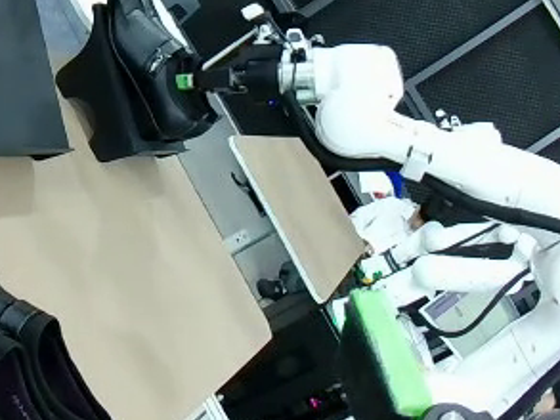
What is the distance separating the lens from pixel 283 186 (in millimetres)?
2330

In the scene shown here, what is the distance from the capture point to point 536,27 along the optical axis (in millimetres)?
4297

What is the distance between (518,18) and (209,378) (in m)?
4.029

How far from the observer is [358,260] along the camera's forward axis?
107.61 inches

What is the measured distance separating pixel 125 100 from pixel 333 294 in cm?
140.0

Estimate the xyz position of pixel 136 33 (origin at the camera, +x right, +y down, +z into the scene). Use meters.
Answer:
(-0.214, -0.267, 1.008)

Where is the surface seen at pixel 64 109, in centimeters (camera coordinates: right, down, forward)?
(-32.0, -14.7, 98.8)

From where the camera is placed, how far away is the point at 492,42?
14.479ft

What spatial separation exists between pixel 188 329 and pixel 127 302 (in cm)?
14.2

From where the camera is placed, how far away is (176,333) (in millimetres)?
957

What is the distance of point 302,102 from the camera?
1013mm

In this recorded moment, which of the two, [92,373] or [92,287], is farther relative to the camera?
[92,287]

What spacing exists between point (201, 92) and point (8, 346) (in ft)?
2.092

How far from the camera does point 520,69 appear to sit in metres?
4.366

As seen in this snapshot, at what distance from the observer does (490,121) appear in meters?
4.482

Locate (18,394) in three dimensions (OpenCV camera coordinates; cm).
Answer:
(-19.4, 14.6, 49.3)

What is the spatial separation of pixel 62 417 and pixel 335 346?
5.345 ft

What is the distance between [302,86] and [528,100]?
3780 mm

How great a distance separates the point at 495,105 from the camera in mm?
4462
